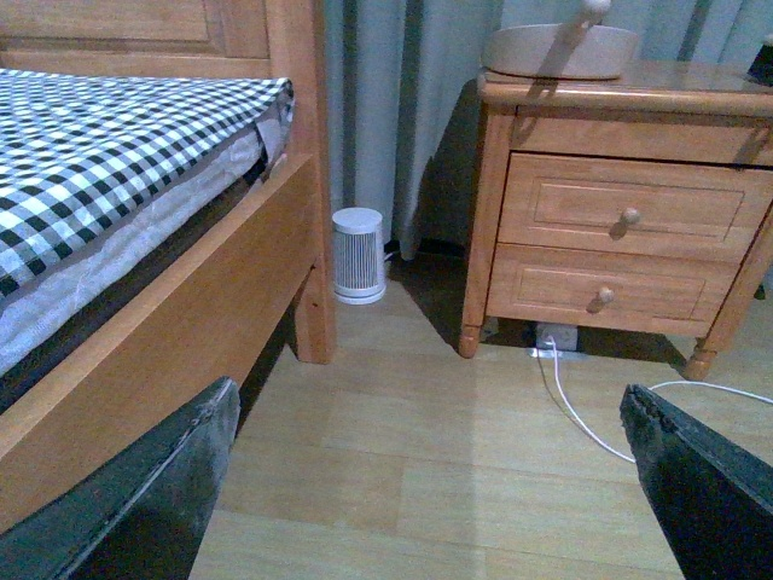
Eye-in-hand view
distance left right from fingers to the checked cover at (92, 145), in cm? 21.1 cm to the left
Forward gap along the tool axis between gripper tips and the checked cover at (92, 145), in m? roughly 0.260 m
